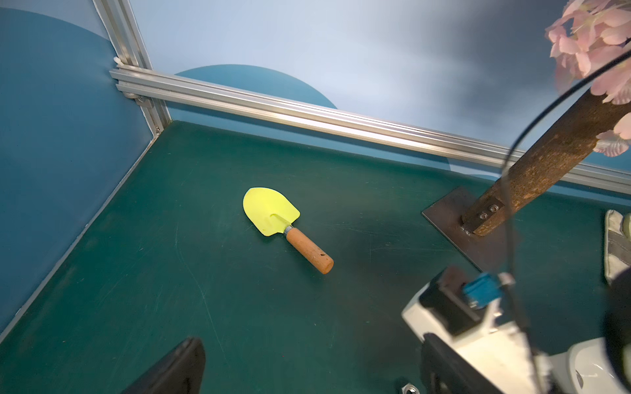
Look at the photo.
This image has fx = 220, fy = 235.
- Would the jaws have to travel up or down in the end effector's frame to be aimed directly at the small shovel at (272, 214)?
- down
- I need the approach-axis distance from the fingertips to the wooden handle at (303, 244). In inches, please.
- around 7.6 inches
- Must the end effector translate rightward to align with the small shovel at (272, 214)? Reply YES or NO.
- NO
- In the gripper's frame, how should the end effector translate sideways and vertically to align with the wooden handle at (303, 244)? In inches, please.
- left by 0.4 inches, down by 3.5 inches
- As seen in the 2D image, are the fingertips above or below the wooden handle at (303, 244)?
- below
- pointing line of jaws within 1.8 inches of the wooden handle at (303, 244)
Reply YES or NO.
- NO
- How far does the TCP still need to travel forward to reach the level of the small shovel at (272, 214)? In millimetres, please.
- around 250 millimetres
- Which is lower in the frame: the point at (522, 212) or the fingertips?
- the fingertips
